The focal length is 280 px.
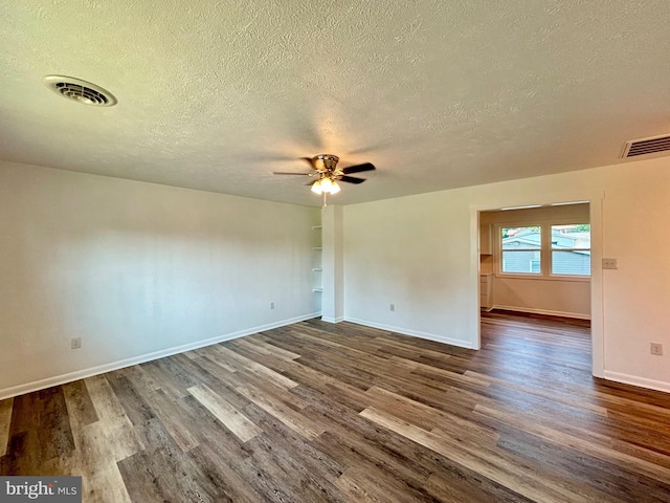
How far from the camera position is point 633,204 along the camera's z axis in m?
2.90

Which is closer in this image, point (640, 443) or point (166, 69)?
point (166, 69)

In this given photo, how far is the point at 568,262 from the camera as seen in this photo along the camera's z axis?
5.93m

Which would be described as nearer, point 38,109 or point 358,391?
point 38,109

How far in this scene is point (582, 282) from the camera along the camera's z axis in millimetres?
5699

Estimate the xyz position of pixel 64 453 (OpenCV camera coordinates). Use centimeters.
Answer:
(-197, 147, 201)

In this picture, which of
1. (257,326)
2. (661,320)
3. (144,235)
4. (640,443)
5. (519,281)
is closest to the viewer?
(640,443)

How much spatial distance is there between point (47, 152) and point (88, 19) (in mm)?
2238

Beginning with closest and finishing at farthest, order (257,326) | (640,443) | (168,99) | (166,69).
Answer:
(166,69)
(168,99)
(640,443)
(257,326)

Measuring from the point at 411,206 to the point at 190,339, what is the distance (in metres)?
4.07

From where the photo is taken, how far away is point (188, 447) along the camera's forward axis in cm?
207

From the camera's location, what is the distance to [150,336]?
12.3ft

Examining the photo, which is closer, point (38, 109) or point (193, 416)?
point (38, 109)

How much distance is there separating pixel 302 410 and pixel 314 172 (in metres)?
2.35

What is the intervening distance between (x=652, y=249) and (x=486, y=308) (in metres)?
4.16

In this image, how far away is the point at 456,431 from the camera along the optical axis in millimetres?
2221

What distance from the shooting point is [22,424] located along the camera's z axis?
235 cm

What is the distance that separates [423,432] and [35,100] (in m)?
3.47

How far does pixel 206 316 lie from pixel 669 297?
18.4 feet

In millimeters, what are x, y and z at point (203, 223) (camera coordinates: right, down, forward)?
(-2030, -429, 4270)

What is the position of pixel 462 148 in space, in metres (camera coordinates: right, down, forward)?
(1.15, -0.93, 2.49)

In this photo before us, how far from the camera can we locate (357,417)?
2.43m

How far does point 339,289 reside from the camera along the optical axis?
18.5ft
